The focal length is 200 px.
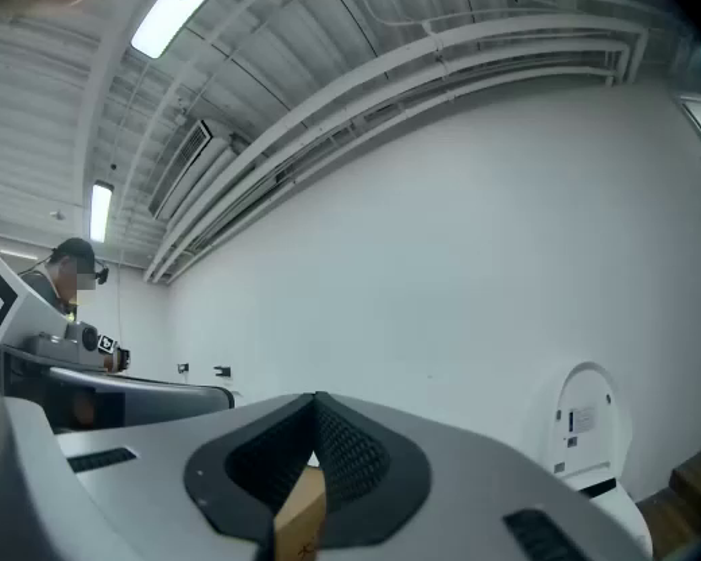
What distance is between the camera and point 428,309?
96.8 centimetres

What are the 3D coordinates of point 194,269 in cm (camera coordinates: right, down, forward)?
(-217.6, -20.1, 237.7)

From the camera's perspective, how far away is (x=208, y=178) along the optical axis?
4.405 ft

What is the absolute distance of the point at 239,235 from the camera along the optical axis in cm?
192.6

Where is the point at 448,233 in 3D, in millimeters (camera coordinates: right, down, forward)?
(493, -236, 993)

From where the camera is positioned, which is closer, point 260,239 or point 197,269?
point 260,239

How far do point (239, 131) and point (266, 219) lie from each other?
79.2cm

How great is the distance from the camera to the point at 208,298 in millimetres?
2034

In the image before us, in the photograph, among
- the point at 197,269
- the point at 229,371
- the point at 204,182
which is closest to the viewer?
the point at 204,182

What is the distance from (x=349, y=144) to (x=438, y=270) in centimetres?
98.4

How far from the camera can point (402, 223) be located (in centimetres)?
111.9

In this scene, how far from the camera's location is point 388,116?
1124 mm

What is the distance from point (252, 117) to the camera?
49.53 inches

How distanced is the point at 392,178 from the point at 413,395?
3.987 feet

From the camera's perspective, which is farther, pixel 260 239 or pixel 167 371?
pixel 167 371

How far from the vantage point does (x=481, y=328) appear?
83.7 centimetres

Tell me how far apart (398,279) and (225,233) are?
6.058 feet

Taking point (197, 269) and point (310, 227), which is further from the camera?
point (197, 269)

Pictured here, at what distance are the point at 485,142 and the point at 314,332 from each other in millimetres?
1525

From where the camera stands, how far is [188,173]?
49.03 inches

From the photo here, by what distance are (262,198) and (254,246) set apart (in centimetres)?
44.1

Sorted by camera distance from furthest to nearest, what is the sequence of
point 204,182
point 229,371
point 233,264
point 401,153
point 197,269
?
point 197,269 → point 233,264 → point 229,371 → point 204,182 → point 401,153

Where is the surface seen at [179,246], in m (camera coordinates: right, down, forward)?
(-2.043, -0.464, 1.959)
